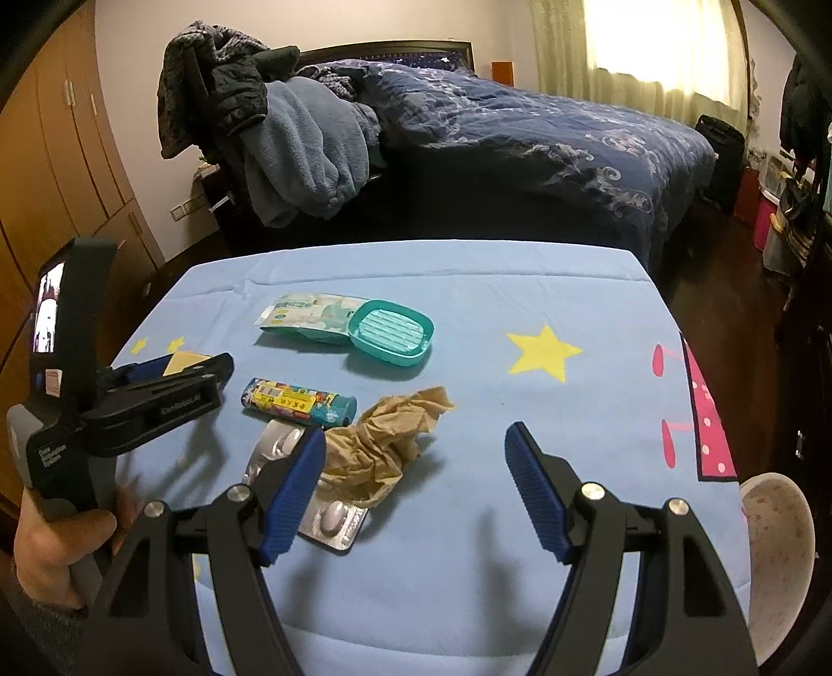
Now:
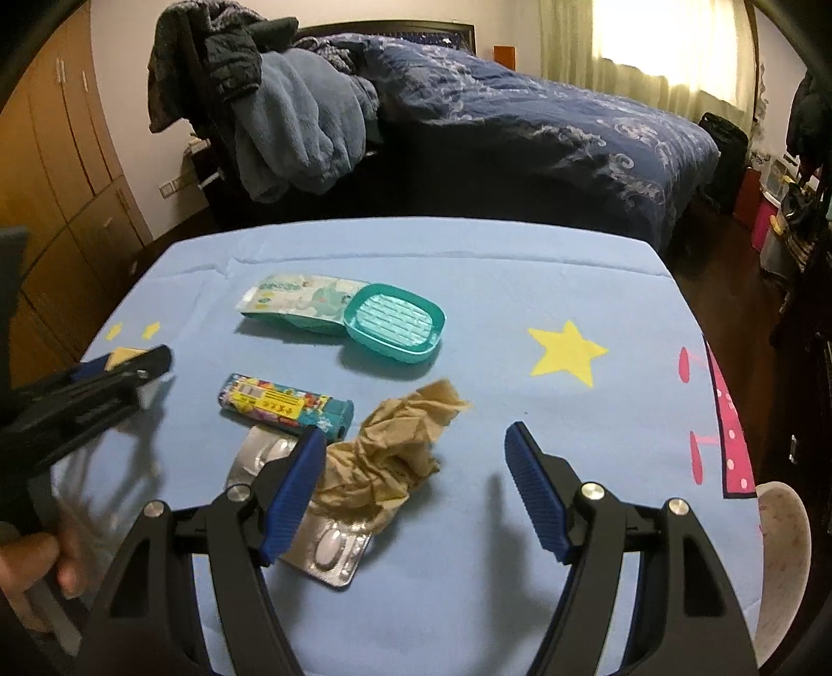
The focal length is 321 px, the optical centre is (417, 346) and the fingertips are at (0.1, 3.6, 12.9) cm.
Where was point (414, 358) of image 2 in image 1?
[407, 361]
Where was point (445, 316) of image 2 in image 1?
[434, 325]
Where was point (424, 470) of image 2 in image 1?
[412, 455]
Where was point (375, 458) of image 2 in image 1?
[380, 443]
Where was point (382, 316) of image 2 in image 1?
[381, 327]
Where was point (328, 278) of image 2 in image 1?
[335, 296]
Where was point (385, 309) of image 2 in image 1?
[383, 321]
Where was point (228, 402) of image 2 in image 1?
[250, 401]
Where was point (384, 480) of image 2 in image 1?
[385, 461]
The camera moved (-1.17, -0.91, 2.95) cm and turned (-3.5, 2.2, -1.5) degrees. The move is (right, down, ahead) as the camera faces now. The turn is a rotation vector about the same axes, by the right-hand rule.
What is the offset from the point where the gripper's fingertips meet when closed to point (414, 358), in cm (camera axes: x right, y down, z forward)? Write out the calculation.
In image 1: (407, 361)
Lens distortion: small
With the camera's turn undone = (407, 361) rotated by (3.5, -2.2, 1.5) degrees = (395, 341)
Shift in x = 395 − 414 = -19 px
Pixels from centre = 395 − 417 = -22 px
Depth = (focal length × move right − pixels from centre × move ahead) ÷ shift = (321 × (-1.17) − (-22) × 2.95) ÷ (-19) = (-375.57 − (-64.9)) ÷ (-19) = -310.67 ÷ (-19) = 16.4 cm
Right of the camera = (x − centre x) × depth ÷ focal length = (414 − 417) × 16.4 ÷ 321 = -0.2 cm
Down from the camera = (y − centre y) × depth ÷ focal length = (358 − 346) × 16.4 ÷ 321 = 0.6 cm
From the fingertips = (right, down, depth) − fingertips = (-0.2, 0.6, 16.4) − (0.1, 3.6, 12.9) = (-0.3, -3.0, 3.5) cm
Would closing now pinch that exact spot? no
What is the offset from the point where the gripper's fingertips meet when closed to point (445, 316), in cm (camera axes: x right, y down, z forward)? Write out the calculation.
In image 1: (434, 325)
Lens distortion: small
With the camera's turn undone = (434, 325) rotated by (3.5, -2.2, 1.5) degrees = (423, 306)
Shift in x = 423 − 445 = -22 px
Pixels from centre = 423 − 417 = 6 px
Depth = (focal length × move right − pixels from centre × move ahead) ÷ shift = (321 × (-1.17) − 6 × 2.95) ÷ (-22) = (-375.57 − 17.7) ÷ (-22) = -393.27 ÷ (-22) = 17.9 cm
Right of the camera = (x − centre x) × depth ÷ focal length = (445 − 417) × 17.9 ÷ 321 = 1.6 cm
Down from the camera = (y − centre y) × depth ÷ focal length = (316 − 346) × 17.9 ÷ 321 = -1.7 cm
From the fingertips = (right, down, depth) − fingertips = (1.6, -1.7, 17.9) − (0.1, 3.6, 12.9) = (1.5, -5.3, 5.0) cm
Would closing now pinch that exact spot? no
